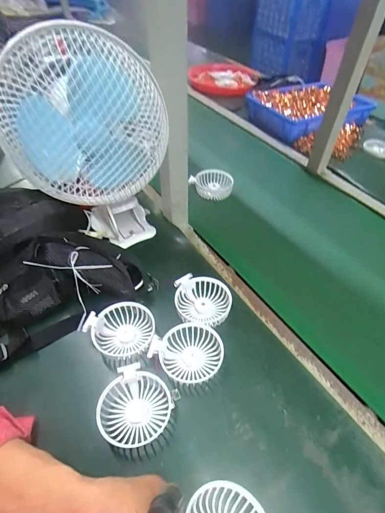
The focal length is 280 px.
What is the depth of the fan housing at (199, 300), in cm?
46.4
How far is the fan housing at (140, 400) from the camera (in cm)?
36.7
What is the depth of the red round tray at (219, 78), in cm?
111.9
